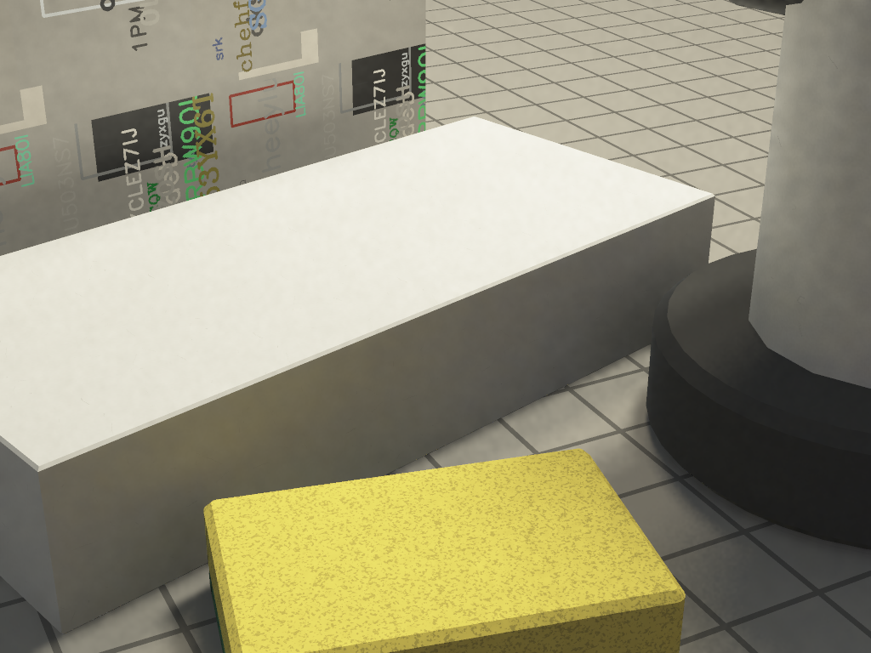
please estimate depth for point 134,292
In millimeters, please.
389 mm
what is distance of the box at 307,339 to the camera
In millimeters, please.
363 mm
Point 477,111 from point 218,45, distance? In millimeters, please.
236 mm
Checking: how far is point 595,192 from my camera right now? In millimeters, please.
461 mm
